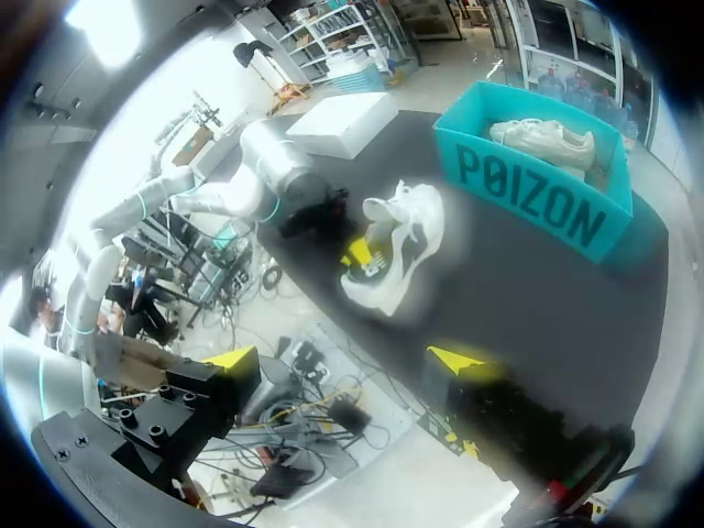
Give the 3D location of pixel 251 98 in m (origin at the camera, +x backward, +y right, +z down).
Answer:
(-3.492, -1.875, -3.397)

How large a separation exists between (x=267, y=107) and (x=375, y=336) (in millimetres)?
5164

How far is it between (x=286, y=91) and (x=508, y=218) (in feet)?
17.594

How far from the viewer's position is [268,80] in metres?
3.509

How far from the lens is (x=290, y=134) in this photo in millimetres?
793

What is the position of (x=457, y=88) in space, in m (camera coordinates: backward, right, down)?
(-1.839, 1.293, -2.050)

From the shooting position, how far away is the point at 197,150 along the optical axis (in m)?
3.303

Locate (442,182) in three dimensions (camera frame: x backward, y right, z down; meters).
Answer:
(-0.489, 0.232, -0.201)

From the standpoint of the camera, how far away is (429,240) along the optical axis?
410 mm

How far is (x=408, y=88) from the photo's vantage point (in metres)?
2.245

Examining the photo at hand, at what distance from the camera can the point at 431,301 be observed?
394 millimetres

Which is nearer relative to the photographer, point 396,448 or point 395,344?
point 395,344

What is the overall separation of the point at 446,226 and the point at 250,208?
1.296 ft

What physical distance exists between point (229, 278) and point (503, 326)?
2.162 meters

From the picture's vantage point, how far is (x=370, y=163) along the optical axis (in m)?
0.638

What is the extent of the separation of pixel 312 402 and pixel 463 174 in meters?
1.160

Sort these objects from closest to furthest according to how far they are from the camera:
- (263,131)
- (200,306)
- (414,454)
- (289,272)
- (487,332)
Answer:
1. (487,332)
2. (263,131)
3. (289,272)
4. (414,454)
5. (200,306)

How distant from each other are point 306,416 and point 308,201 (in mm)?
1067

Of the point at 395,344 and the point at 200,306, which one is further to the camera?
the point at 200,306

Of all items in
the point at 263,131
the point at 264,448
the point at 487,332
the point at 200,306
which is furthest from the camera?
the point at 200,306

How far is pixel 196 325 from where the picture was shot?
2.068m

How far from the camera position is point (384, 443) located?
826 millimetres

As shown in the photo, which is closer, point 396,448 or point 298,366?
point 396,448
